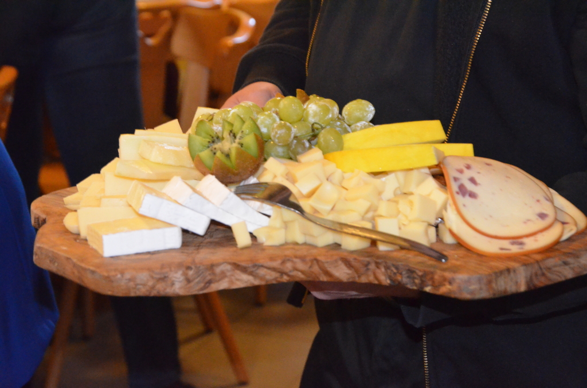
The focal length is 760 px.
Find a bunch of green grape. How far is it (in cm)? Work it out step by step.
Pixel: (301, 122)
Edge pixels: (212, 123), (370, 122)
Size in pixels = √((370 - 212)² + (123 - 122)²) = 158 px
Real size ≈ 11.2 cm
Depth = focal length · real size / size in pixels = 760 · 11.2 / 158 = 53.9 cm
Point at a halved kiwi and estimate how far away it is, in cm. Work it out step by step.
Pixel: (227, 149)
Edge pixels: (188, 147), (263, 150)
Size in pixels = √((263 - 188)² + (150 - 147)²) = 75 px
Real size ≈ 5.1 cm
Depth = focal length · real size / size in pixels = 760 · 5.1 / 75 = 51.7 cm
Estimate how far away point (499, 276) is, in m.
0.430
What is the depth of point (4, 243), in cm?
55.0
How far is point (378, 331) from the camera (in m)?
0.576
